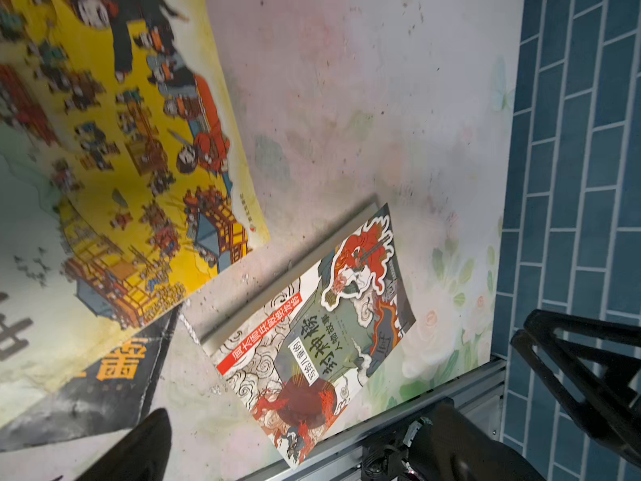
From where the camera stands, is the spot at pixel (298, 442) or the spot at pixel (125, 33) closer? the spot at pixel (125, 33)
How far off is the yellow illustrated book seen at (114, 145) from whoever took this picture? 14.8 centimeters
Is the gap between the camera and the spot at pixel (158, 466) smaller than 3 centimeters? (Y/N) N
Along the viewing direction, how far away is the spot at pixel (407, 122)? 35.8 centimeters
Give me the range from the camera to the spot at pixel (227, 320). 22.8 centimeters
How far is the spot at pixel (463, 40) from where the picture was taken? 42.1 centimeters
